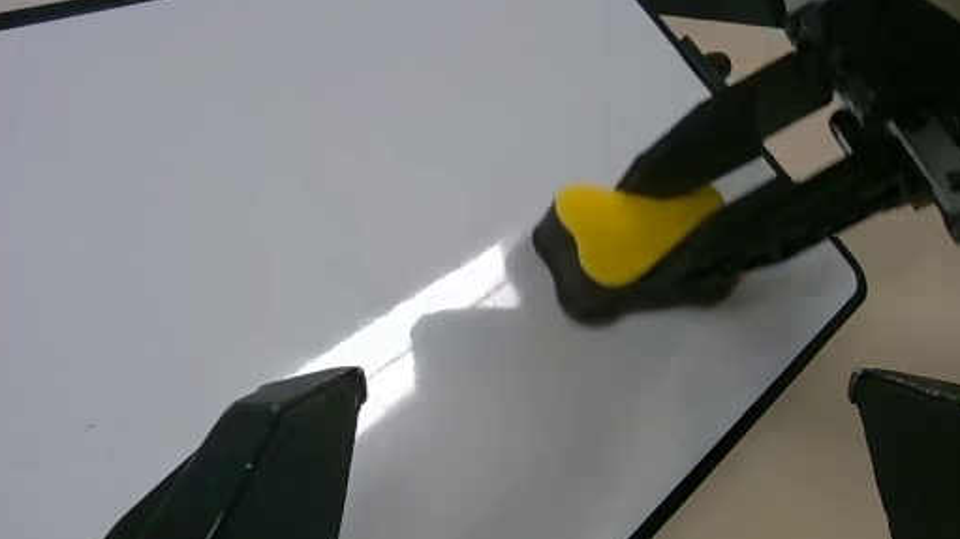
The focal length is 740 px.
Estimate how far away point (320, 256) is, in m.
0.186
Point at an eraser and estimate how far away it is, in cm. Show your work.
Pixel: (617, 233)
Edge pixels: (621, 192), (643, 308)
Size in the image = √((643 − 621)² + (308 − 192)²) = 118 px
Real size ≈ 3.6 cm
Depth = focal length × real size / size in the image = 740 × 3.6 / 118 = 22.6 cm
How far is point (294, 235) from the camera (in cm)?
18.5
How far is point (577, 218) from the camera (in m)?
0.212
